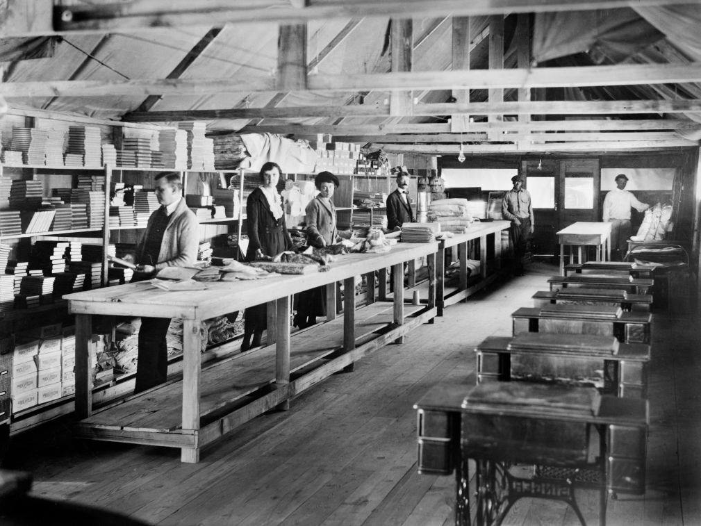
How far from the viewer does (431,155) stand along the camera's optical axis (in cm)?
1749

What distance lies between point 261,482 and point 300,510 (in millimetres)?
455

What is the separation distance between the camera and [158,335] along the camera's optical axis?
557cm

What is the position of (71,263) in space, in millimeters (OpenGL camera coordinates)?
(-2324, 0, -6387)

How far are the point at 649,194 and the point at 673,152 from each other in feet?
3.91

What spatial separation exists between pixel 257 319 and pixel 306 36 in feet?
10.2

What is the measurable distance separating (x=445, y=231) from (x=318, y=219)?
2.76 metres

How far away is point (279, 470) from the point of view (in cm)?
446

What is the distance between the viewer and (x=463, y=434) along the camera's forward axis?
292 cm

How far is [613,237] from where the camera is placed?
15961 millimetres

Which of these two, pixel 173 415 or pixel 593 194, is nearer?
pixel 173 415

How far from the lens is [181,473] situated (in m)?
4.40

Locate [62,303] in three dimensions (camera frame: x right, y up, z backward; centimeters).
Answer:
(-230, -33, -613)

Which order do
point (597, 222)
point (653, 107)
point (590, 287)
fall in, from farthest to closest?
point (597, 222)
point (653, 107)
point (590, 287)

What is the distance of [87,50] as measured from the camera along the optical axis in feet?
20.4

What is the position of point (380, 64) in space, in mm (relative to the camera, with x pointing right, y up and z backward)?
(404, 2675, -10352)

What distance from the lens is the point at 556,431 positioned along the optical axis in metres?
2.82

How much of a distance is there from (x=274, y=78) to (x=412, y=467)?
9.34 feet

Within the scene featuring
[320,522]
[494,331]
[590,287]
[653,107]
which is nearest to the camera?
[320,522]

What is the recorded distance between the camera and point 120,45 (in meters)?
6.40

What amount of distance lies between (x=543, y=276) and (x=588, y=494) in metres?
10.8

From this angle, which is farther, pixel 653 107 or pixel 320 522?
pixel 653 107
